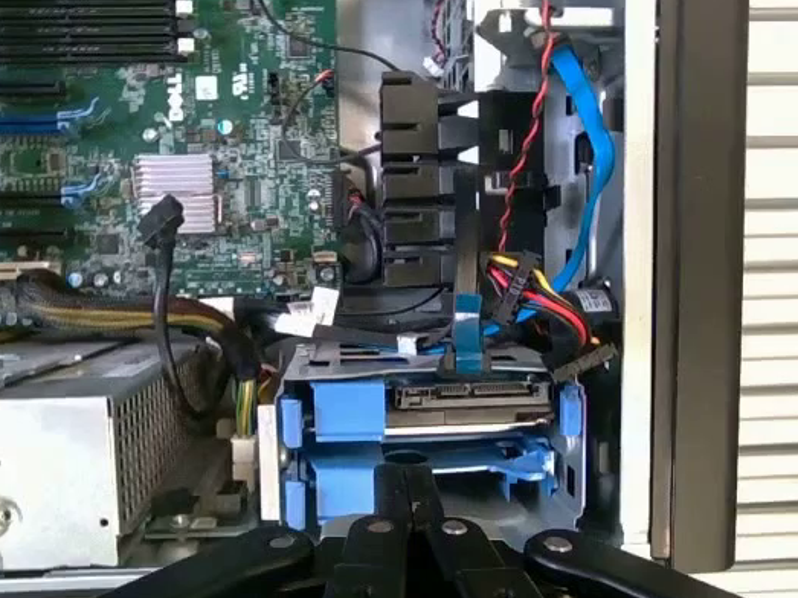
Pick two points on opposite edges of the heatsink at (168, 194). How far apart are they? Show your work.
Physical size ≈ 4.5 cm
Edges: (135, 194), (214, 194)
Size in the image = 214 − 135 = 79 px
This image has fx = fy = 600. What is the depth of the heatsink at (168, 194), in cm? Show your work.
Depth = focal length × physical size ÷ size in the image = 600 × 4.5 ÷ 79 = 34.2 cm
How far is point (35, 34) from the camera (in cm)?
33.5
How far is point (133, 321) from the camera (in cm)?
27.5
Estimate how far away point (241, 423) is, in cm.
28.6
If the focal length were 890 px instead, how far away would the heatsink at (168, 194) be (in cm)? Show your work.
Depth = focal length × physical size ÷ size in the image = 890 × 4.5 ÷ 79 = 50.7 cm
